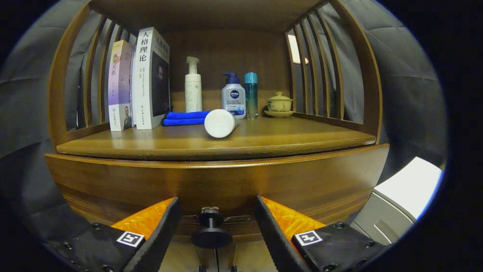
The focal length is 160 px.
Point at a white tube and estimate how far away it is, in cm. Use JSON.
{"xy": [220, 123], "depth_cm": 18.5}
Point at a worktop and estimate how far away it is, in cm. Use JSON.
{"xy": [293, 138], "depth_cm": 18.0}
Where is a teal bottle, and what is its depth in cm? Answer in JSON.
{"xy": [251, 95], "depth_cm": 39.1}
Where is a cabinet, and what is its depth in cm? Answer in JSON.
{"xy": [216, 184], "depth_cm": 13.6}
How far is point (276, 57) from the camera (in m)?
0.451
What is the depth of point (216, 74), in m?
0.463
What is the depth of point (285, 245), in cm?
6.1
